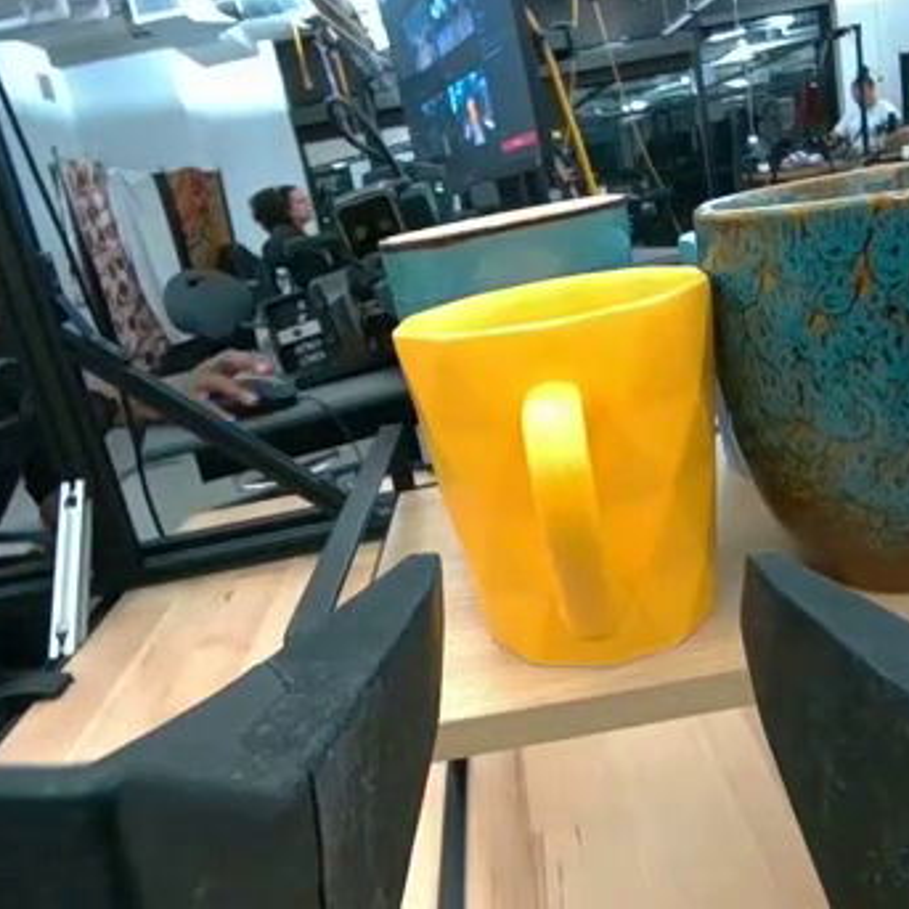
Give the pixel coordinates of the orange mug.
(568, 459)
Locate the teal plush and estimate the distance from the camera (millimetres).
This photo doesn't show any teal plush.
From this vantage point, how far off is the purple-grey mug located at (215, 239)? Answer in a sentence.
I can't find the purple-grey mug in this picture.
